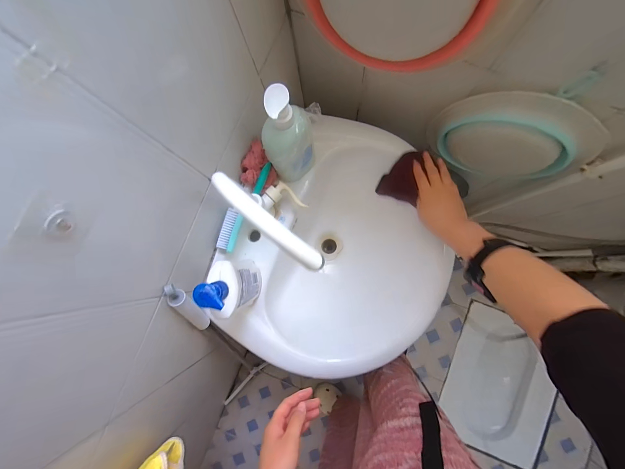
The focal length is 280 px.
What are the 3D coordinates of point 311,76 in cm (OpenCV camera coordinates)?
(-0.2, -35.6, 62.3)

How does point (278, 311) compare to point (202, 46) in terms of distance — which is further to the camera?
point (278, 311)

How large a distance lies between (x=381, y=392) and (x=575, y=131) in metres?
0.63

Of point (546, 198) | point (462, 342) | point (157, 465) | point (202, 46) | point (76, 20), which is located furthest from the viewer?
point (462, 342)

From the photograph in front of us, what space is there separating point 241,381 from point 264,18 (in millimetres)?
1209

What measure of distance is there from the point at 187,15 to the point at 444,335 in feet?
3.77

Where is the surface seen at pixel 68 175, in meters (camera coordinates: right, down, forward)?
(-0.206, -0.050, 0.234)

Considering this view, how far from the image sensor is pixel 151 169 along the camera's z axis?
0.33 metres

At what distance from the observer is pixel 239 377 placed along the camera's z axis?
115.6 cm

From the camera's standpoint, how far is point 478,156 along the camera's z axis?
607 mm

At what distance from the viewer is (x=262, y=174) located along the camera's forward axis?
52.3cm

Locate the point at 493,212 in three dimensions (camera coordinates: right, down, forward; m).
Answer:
(0.542, -0.065, 0.830)

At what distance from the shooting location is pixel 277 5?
1.457ft

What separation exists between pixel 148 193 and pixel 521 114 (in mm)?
590

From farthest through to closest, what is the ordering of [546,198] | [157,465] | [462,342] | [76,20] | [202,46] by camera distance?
[462,342], [546,198], [157,465], [202,46], [76,20]

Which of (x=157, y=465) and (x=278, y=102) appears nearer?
(x=278, y=102)

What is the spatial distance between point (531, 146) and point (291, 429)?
2.041ft

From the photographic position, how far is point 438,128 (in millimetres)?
603

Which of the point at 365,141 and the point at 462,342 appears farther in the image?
the point at 462,342

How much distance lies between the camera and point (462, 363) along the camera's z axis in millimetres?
1096

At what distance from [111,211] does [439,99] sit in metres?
0.58

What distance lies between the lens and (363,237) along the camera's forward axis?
0.68 metres

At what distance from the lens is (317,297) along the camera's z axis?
630mm
